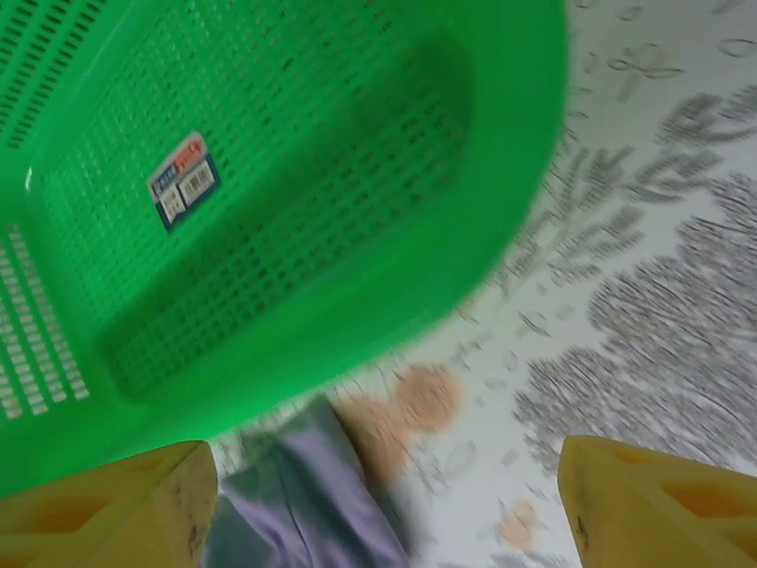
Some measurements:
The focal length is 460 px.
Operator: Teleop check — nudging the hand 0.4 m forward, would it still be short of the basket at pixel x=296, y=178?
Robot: no
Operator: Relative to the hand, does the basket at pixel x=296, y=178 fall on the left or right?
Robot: left
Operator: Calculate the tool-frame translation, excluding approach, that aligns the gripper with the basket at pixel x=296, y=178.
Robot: left 0.041 m and up 0.024 m
